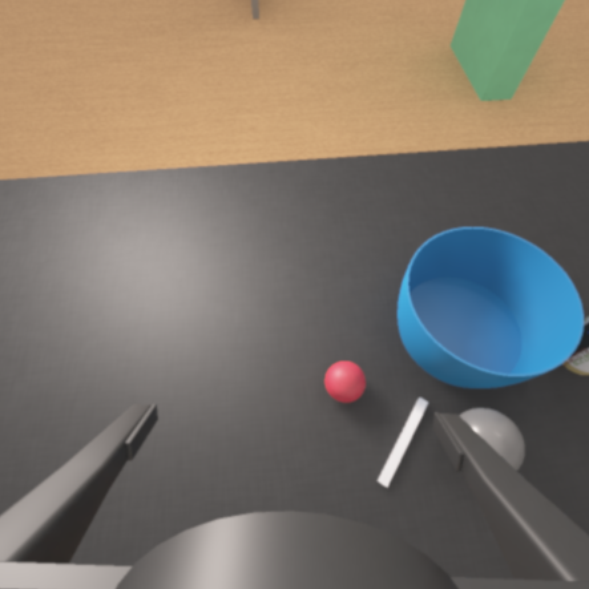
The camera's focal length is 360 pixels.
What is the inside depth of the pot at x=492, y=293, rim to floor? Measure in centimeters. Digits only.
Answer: 8
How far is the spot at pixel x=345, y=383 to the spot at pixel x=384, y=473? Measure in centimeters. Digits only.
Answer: 10
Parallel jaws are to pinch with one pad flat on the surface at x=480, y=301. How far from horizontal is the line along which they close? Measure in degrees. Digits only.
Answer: 90
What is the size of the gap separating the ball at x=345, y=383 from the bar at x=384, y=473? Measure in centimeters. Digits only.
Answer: 6
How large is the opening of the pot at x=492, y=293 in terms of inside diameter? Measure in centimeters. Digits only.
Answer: 17
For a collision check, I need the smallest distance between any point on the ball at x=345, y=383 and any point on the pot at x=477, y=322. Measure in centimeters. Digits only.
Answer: 6
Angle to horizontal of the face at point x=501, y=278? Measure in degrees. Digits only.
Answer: 77
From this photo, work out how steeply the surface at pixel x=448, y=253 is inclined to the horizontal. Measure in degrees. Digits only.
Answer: 82
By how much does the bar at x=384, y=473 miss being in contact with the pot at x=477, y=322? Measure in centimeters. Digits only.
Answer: 3
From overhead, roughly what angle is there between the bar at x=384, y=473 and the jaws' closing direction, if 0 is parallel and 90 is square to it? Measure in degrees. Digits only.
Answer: 58
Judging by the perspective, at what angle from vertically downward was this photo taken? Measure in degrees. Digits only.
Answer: 30
